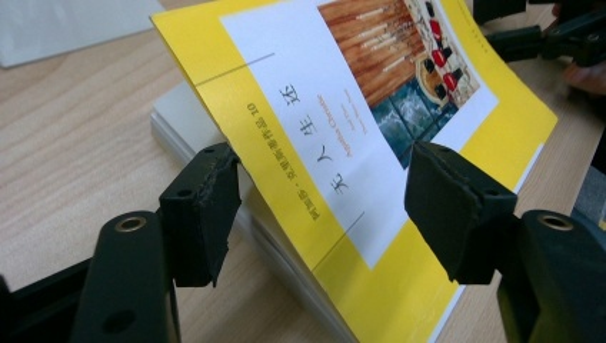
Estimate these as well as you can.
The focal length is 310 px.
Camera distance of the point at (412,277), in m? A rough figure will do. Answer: About 0.13 meters from the camera.
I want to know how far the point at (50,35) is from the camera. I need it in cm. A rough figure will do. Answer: Depth: 15 centimeters.
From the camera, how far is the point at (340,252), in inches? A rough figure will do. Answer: Depth: 5 inches.
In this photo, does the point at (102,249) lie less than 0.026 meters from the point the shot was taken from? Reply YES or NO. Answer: NO
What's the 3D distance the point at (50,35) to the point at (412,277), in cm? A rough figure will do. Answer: 20 centimeters
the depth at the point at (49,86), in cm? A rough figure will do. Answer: About 14 centimeters.
